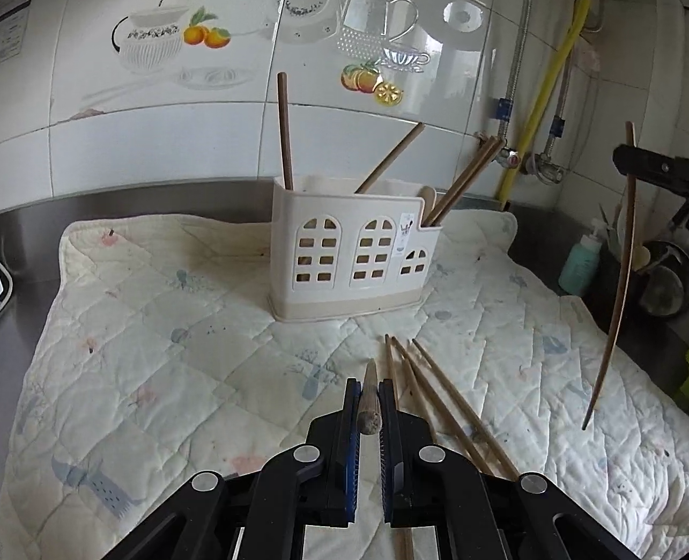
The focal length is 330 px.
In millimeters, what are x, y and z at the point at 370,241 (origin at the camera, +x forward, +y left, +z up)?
(338, -26, 40)

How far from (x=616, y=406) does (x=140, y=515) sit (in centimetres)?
48.2

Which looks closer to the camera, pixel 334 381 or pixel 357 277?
pixel 334 381

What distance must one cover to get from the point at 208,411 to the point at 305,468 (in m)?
0.206

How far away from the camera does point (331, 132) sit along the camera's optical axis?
0.448m

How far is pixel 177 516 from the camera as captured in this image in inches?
1.84

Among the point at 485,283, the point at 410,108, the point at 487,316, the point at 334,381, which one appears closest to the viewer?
the point at 334,381

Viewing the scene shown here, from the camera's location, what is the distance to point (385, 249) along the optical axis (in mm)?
351

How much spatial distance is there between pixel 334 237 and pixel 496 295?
29.3cm

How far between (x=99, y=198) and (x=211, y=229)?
7.08 inches

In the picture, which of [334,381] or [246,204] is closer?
[334,381]

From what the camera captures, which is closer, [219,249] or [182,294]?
[182,294]

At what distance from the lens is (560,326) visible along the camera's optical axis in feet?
1.344

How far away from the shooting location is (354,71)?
0.406m

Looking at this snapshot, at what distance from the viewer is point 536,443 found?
0.771 feet

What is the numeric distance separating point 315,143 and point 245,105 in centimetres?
11.7

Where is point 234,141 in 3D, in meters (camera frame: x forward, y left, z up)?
(0.411, 0.153, 0.192)

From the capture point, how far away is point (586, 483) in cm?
19.1

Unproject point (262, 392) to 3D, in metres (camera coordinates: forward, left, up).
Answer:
(0.262, 0.070, -0.094)

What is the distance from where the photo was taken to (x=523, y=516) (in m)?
0.045

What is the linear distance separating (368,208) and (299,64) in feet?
0.819

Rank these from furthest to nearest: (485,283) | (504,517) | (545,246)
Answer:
(545,246) → (485,283) → (504,517)

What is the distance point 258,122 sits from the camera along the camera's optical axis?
0.407 meters
